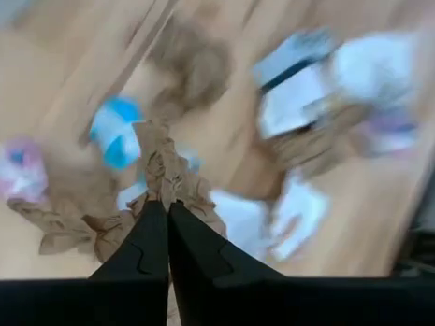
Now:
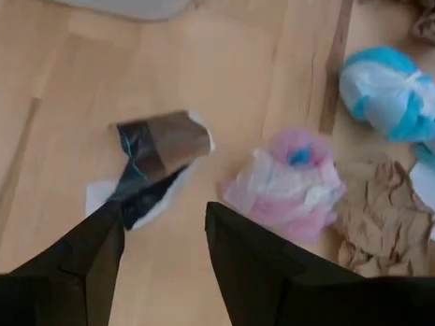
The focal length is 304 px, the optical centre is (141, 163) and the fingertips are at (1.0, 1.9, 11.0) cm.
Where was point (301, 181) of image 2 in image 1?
[14, 173]
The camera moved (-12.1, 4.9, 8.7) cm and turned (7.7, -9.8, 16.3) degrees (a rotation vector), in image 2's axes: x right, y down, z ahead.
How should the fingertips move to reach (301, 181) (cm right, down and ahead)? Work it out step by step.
Match in image 1: (14, 173)
Lens distortion: small
With the camera's turn undone = (14, 173) rotated by (-7.7, 9.8, -16.3) degrees = (82, 239)
Disparity in x = 82 - 301 = -219 px
Pixels from centre = 82 - 141 = -59 px
Depth = (focal length × move right - pixels from centre × move ahead) / disparity = (304 × (-12.1) - (-59) × 8.7) / (-219) = (-3678.4 - (-513.3)) / (-219) = -3165.1 / (-219) = 14.5 cm
Right of the camera = (x - centre x) × depth / focal length = (301 - 141) × 14.5 / 304 = 7.6 cm
Down from the camera = (y - centre y) × depth / focal length = (181 - 163) × 14.5 / 304 = 0.9 cm
From the fingertips = (right, down, depth) - fingertips = (7.6, 0.9, 14.5) - (1.0, 1.9, 11.0) = (6.6, -1.0, 3.5) cm
Is that point where the fingertips would close? no
